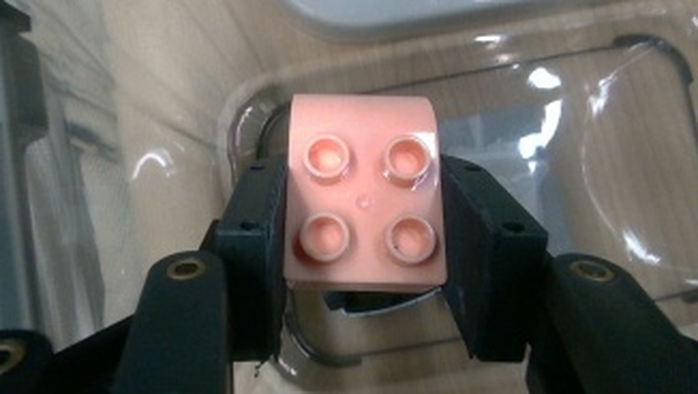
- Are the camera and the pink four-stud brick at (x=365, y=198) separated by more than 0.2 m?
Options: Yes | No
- No
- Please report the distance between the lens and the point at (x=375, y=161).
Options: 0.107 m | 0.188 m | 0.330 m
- 0.107 m
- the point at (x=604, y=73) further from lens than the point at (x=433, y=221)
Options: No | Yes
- Yes
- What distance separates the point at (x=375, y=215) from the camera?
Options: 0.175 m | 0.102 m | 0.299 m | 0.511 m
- 0.102 m
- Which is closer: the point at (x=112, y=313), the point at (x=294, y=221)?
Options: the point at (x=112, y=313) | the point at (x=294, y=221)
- the point at (x=294, y=221)
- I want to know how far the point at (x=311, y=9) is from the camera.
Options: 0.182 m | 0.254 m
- 0.182 m
